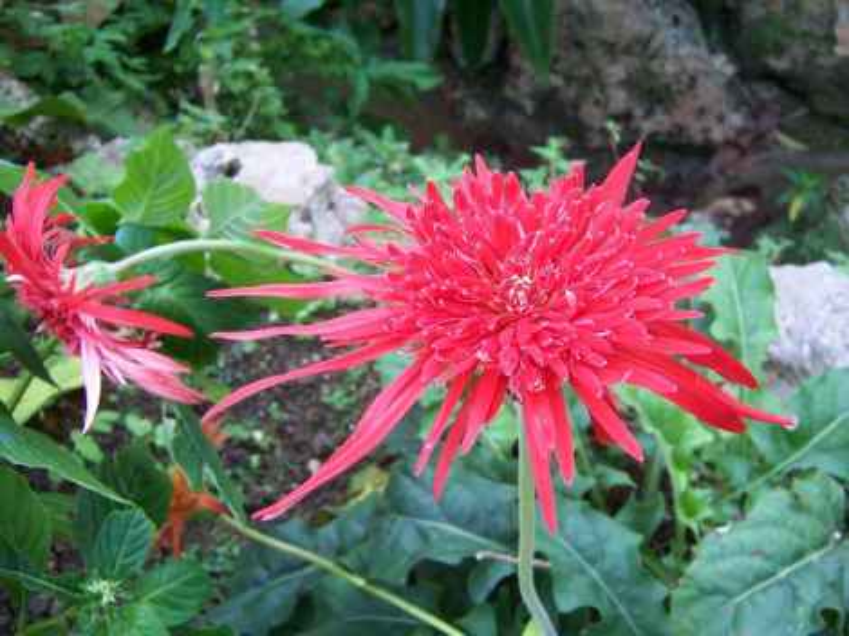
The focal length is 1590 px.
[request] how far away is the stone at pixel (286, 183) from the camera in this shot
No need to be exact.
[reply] roughly 1097 millimeters
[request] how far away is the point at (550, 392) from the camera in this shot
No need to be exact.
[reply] roughly 594 millimeters
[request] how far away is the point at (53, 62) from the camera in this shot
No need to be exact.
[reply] roughly 1274 millimeters
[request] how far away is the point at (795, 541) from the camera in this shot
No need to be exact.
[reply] roughly 819 millimeters
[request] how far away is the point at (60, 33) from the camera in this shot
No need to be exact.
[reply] roughly 1255 millimeters
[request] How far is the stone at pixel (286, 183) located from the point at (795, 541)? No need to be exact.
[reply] roughly 450 millimeters
